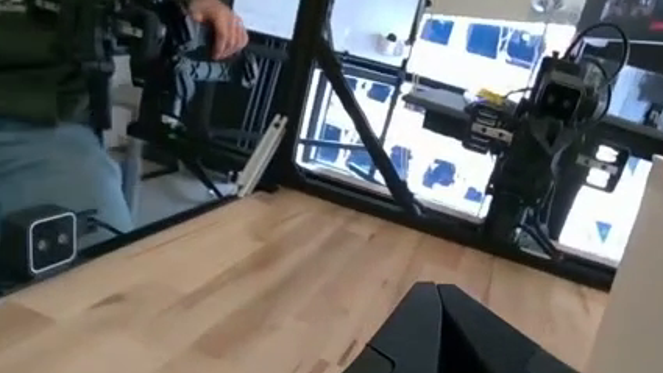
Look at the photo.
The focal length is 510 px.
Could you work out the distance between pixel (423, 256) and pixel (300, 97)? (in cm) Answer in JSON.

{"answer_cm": 31.3}

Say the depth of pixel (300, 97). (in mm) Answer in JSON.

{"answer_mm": 799}

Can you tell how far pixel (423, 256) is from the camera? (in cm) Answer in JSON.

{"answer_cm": 67.7}

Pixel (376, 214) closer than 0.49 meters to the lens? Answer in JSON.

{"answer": false}

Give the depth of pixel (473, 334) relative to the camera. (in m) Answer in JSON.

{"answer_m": 0.076}

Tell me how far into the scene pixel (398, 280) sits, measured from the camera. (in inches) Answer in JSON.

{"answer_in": 23.1}

